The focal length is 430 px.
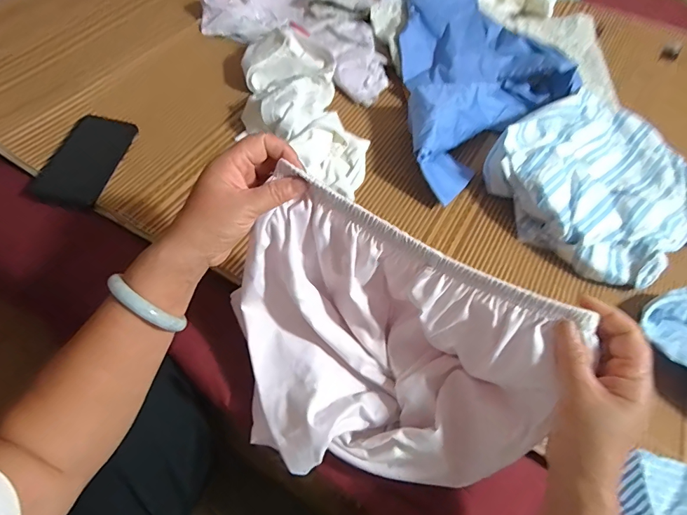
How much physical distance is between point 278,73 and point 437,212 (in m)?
0.330

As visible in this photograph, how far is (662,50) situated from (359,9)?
65.2 centimetres

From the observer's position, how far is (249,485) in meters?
0.644

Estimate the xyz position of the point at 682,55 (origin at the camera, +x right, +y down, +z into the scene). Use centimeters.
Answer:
(70.5, -41.9, 92.1)

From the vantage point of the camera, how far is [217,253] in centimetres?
36.8

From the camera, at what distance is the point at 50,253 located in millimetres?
575

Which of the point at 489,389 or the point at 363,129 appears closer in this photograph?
the point at 489,389

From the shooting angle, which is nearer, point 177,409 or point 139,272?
point 139,272

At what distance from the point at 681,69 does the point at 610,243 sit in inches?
24.17

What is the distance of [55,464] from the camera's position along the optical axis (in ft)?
1.090

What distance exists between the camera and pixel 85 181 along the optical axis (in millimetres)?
573

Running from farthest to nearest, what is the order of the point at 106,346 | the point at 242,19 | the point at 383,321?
the point at 242,19
the point at 383,321
the point at 106,346

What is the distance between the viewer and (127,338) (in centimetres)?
34.9

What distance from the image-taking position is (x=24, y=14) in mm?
733

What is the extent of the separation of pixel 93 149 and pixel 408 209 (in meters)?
0.446

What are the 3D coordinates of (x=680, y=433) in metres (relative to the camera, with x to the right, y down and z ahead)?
(0.382, 0.200, 0.489)

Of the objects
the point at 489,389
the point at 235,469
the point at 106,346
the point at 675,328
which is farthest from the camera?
the point at 235,469

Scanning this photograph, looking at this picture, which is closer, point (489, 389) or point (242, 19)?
point (489, 389)

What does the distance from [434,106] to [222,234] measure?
1.340ft

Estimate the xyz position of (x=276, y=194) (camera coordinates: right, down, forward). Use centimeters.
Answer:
(-5.7, -5.4, 37.0)

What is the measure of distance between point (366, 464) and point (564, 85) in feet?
2.305

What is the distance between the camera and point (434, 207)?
0.624 m

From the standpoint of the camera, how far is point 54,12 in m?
0.738
